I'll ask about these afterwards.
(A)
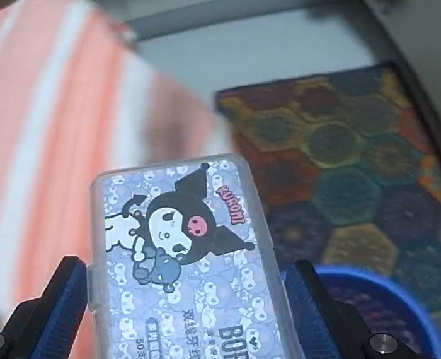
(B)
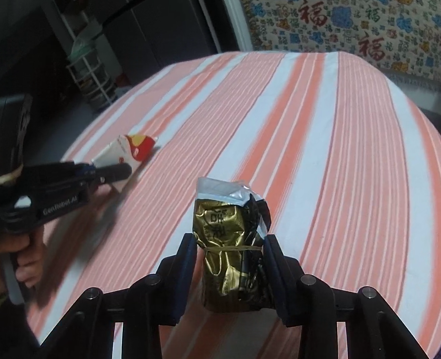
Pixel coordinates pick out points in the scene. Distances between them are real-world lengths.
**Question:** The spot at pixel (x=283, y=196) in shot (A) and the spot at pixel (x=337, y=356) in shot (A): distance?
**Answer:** 0.669 metres

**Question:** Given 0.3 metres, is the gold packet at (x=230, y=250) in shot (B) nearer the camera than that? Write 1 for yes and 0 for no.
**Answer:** 1

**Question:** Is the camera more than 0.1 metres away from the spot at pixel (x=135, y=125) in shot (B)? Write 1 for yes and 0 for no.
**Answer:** 1

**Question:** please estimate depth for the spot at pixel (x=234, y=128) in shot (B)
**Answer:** 0.240 metres

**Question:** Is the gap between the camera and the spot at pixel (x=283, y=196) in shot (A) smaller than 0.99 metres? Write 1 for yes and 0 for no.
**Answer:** 1

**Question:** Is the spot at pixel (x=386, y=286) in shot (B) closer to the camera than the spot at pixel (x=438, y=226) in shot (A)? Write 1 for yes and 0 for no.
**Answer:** 1

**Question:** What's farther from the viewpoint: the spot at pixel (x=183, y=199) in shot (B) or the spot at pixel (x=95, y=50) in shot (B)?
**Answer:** the spot at pixel (x=95, y=50) in shot (B)

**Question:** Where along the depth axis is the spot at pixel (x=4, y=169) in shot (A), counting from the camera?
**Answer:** 0.256 metres

